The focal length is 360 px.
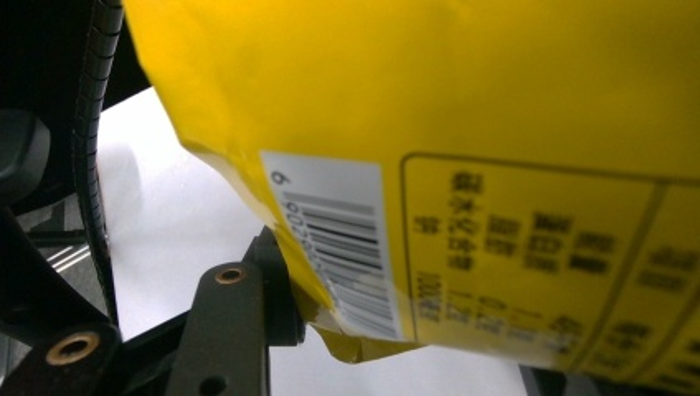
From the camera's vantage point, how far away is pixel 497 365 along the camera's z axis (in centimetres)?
15.4

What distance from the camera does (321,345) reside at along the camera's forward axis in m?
0.175

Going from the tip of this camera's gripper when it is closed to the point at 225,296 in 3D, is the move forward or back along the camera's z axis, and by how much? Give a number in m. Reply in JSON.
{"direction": "back", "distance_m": 0.036}

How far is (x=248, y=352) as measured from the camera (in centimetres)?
6.3

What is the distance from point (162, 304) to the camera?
0.678 ft

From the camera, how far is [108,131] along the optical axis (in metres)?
0.312

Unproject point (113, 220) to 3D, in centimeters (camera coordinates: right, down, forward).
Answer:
(-16.8, 1.6, 25.3)

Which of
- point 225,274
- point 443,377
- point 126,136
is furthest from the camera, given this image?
point 126,136

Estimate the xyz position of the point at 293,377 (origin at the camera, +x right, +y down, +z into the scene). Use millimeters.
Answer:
(-27, 85, 169)

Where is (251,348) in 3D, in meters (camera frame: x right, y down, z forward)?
(-0.017, 0.027, 0.063)

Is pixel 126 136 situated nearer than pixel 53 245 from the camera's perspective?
Yes

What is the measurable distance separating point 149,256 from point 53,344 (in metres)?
0.178

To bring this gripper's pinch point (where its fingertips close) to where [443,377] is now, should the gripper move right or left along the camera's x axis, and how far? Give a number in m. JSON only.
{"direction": "right", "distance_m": 0.032}

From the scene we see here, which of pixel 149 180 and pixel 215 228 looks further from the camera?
pixel 149 180

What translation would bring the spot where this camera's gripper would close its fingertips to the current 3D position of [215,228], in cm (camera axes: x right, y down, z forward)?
(-9.4, 1.3, 11.7)

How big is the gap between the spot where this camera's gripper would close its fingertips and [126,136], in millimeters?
281

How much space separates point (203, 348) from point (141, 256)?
0.199 metres

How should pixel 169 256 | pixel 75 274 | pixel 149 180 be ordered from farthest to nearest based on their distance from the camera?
pixel 75 274, pixel 149 180, pixel 169 256

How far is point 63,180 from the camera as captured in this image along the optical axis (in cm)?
113.6

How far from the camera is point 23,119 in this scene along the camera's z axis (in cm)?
23.9

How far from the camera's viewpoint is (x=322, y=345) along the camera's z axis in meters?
0.174

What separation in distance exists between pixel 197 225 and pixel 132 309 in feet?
0.198

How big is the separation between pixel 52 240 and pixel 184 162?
124.6 cm

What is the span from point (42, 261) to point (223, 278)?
308mm

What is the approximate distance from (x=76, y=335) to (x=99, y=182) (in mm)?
259

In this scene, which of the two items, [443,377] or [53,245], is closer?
[443,377]

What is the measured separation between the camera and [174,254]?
22.5cm
